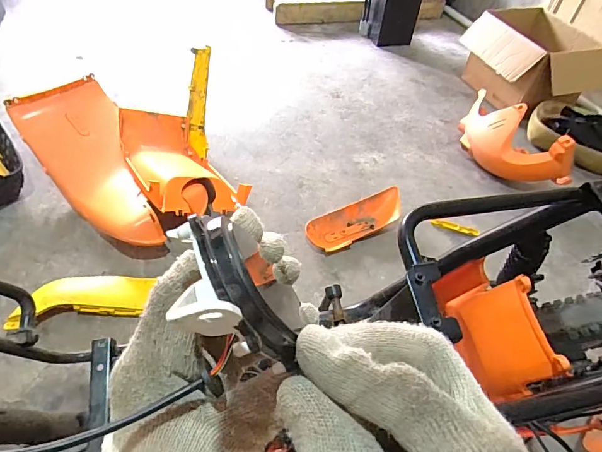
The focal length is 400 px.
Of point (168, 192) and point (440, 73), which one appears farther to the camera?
point (440, 73)

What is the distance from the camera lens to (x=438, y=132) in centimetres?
160.2

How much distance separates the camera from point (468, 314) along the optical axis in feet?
1.972

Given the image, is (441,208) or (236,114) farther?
(236,114)

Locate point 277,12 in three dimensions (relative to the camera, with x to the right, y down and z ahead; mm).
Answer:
(-124, -1133, 2138)

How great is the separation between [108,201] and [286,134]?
666 millimetres

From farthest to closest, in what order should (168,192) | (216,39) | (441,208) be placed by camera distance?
1. (216,39)
2. (168,192)
3. (441,208)

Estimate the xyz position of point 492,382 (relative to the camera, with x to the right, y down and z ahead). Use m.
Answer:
(0.272, 0.222, 0.571)

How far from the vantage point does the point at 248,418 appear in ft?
0.607

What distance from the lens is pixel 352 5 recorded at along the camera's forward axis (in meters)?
2.151

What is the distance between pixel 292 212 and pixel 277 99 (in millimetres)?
620

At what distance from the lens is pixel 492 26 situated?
165.5cm

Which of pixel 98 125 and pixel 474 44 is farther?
pixel 474 44

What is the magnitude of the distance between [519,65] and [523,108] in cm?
33.0

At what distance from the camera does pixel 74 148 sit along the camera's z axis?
1.215m

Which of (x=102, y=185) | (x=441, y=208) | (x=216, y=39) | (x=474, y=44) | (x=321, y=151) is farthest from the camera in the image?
(x=216, y=39)

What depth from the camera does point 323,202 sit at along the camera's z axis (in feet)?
4.239

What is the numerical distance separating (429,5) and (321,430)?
9.168ft

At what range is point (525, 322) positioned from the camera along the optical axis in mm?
520

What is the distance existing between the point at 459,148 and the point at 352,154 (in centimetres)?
42.8

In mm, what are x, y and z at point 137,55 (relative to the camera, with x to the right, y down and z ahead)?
(-721, -748, 1766)

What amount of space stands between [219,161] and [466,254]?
97.6 centimetres

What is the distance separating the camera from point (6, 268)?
1.070m
